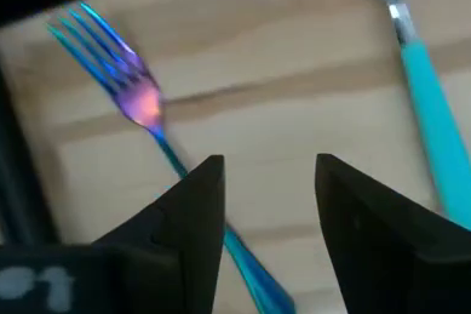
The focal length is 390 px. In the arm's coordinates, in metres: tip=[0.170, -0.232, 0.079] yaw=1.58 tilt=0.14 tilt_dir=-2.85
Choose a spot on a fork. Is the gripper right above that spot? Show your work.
Fork: pixel (121, 90)
Spot straight below the gripper: (266, 97)
Offset right in the image ≈ -0.079 m
Offset up in the image ≈ 0.004 m
Image right, in the arm's axes = (cos(yaw), sin(yaw)) = (cos(1.58), sin(1.58)) = (-0.009, 1.000)
Image up, in the arm's axes = (-sin(yaw), cos(yaw)) = (-1.000, -0.009)
Move = offset right · image right + offset up · image up = -0.079 · (-0.009, 1.000) + 0.004 · (-1.000, -0.009) = (-0.003, -0.079) m
Target = tip + move = (0.170, -0.232) + (-0.003, -0.079) = (0.167, -0.311) m
Distance to move = √((-0.003)² + (-0.079)²) = 0.079 m
Lined up (within 0.02 m)? 0.079 ≥ 0.02, so no
